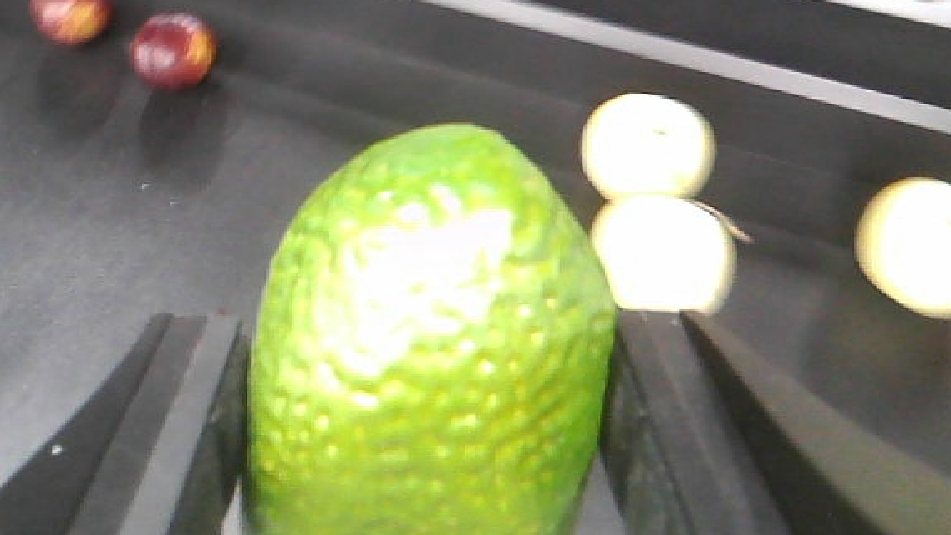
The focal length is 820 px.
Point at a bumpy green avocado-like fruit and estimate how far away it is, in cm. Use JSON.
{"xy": [433, 338], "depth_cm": 9.9}
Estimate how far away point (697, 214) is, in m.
0.520
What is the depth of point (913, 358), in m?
0.539
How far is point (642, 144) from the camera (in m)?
0.567
